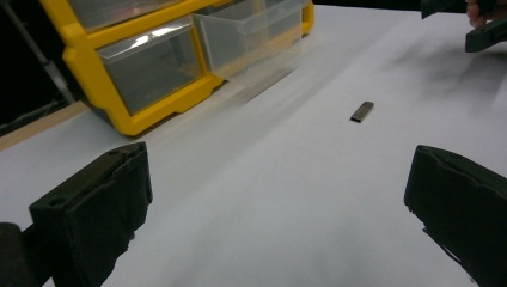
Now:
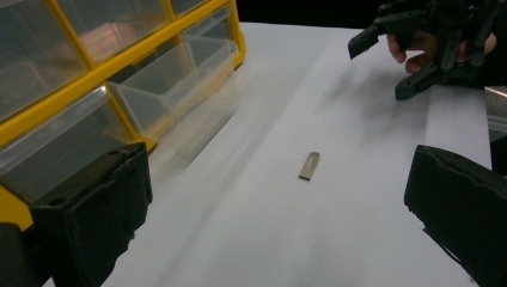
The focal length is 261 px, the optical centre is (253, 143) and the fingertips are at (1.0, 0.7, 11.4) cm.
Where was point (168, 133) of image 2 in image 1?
[237, 75]
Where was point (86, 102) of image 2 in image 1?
[170, 27]
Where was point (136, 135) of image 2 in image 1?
[207, 72]
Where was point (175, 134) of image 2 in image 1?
[244, 76]
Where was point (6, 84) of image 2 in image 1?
out of view
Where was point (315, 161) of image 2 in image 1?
[368, 109]
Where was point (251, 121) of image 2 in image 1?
[310, 76]
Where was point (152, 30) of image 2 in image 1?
out of view
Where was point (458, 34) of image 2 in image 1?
out of view
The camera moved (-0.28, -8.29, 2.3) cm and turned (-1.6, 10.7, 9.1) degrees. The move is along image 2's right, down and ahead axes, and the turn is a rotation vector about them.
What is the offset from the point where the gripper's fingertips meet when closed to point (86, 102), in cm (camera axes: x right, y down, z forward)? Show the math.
Same point in image 1: (170, 27)
Lens distortion: small
With the camera's turn undone = (170, 27) rotated by (1.6, -10.7, -9.1) degrees = (90, 27)
Shift in y = 27 − 102 = -75 px
Pixels from centre = 27 − 143 = -116 px
Depth = (focal length × move down − pixels from centre × move ahead) / shift = (261 × (-8.29) − (-116) × 2.3) / (-75) = (-2163.69 − (-266.8)) / (-75) = -1896.89 / (-75) = 25.3 cm
Right of the camera ≈ -16.4 cm
Down from the camera ≈ -4.1 cm
From the fingertips = (right, down, depth) − fingertips = (-16.4, -4.1, 25.3) − (1.0, 0.7, 11.4) = (-17.4, -4.8, 13.9) cm
Between the fingers? no
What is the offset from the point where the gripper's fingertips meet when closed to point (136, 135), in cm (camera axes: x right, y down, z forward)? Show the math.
Same point in image 1: (207, 72)
Lens distortion: small
With the camera's turn undone = (207, 72) rotated by (1.6, -10.7, -9.1) degrees = (142, 73)
Shift in y = 73 − 135 = -62 px
Pixels from centre = 73 − 143 = -70 px
Depth = (focal length × move down − pixels from centre × move ahead) / shift = (261 × (-8.29) − (-70) × 2.3) / (-62) = (-2163.69 − (-161)) / (-62) = -2002.69 / (-62) = 32.3 cm
Right of the camera = (x − centre x) × depth / focal length = (136 − 253) × 32.3 / 261 = -14.5 cm
Down from the camera = (y − centre y) × depth / focal length = (135 − 143) × 32.3 / 261 = -1.0 cm
From the fingertips = (right, down, depth) − fingertips = (-14.5, -1.0, 32.3) − (1.0, 0.7, 11.4) = (-15.5, -1.7, 20.9) cm
Between the fingers? no
